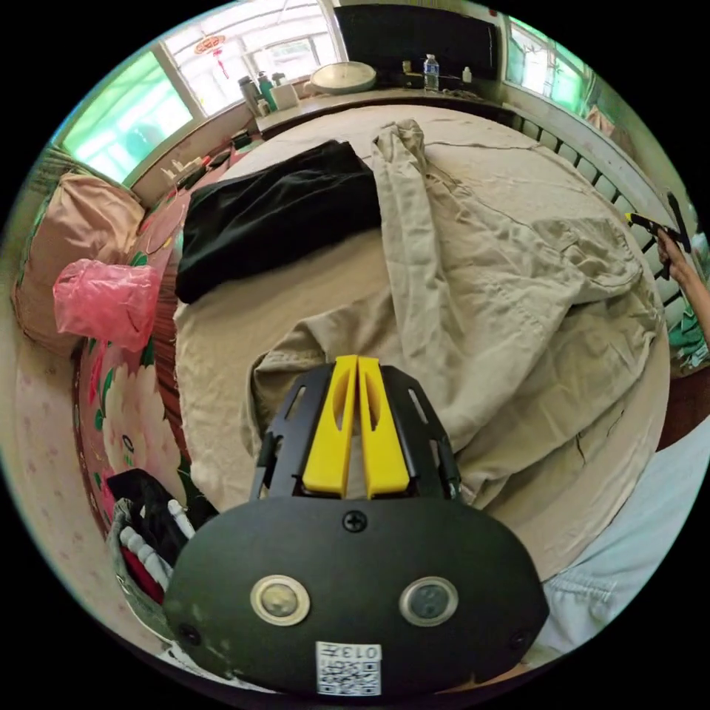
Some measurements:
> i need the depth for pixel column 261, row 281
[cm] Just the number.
26
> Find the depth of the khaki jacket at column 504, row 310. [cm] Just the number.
17
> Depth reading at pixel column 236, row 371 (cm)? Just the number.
24
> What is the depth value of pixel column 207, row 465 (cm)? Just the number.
21
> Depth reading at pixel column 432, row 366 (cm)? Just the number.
17
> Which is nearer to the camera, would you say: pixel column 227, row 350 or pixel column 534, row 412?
pixel column 534, row 412
